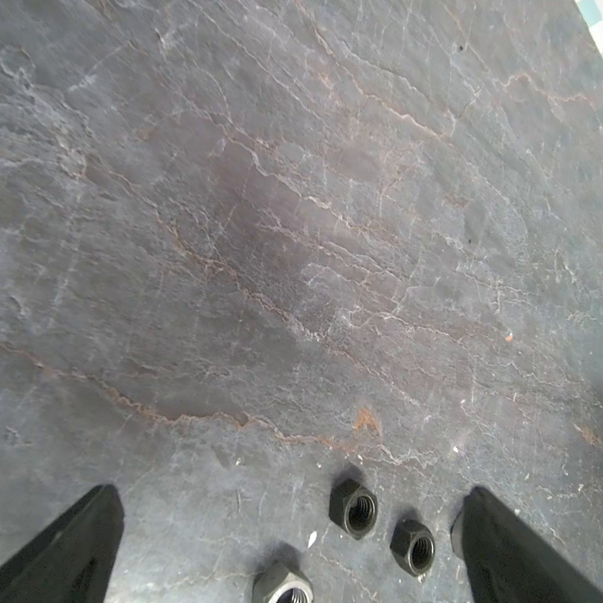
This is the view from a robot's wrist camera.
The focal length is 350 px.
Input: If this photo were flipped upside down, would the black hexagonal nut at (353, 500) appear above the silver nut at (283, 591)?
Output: No.
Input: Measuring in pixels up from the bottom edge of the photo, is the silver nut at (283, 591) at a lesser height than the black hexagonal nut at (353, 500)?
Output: Yes.
